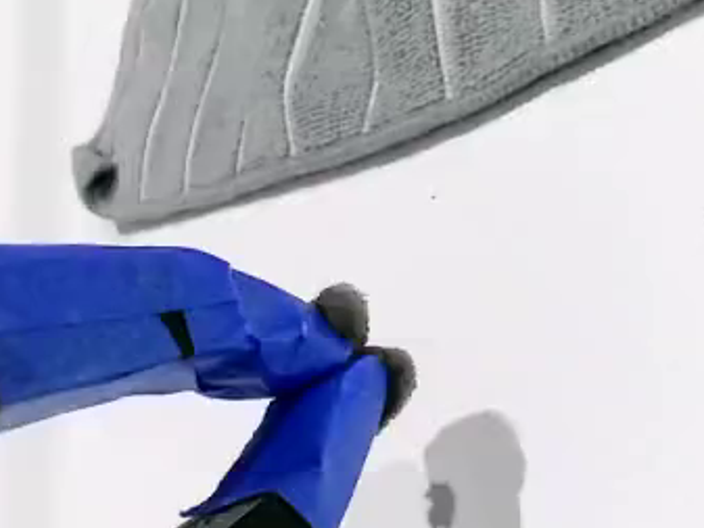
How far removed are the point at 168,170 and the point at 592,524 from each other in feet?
0.483

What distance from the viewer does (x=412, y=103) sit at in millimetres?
172

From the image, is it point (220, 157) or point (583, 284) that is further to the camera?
point (220, 157)

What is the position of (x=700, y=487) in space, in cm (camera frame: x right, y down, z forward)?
(4.3, 2.8, 11.3)

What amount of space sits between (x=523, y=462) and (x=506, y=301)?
2.5 cm

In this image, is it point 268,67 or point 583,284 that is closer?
point 583,284

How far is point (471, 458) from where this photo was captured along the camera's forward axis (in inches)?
5.57

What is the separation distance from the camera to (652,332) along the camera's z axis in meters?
0.124

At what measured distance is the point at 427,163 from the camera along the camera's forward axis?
16.7 cm

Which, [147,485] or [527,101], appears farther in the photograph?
[147,485]

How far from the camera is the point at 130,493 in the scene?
8.32 inches

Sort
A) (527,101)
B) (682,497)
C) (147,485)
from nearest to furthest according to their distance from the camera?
(682,497), (527,101), (147,485)

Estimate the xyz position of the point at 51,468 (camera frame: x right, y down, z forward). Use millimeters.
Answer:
(-73, 50, 242)

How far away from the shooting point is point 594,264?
5.26 inches

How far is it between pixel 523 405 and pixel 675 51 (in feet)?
0.184

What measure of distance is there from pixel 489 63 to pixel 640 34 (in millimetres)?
29

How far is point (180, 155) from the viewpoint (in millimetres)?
233

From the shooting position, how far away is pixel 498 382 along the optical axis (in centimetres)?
14.1

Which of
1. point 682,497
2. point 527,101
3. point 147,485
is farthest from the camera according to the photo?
point 147,485

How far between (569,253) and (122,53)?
0.182m

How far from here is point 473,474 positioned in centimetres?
14.1

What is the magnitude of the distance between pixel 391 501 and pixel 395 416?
0.014 m

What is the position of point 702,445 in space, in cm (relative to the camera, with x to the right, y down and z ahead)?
(4.4, 2.3, 11.4)
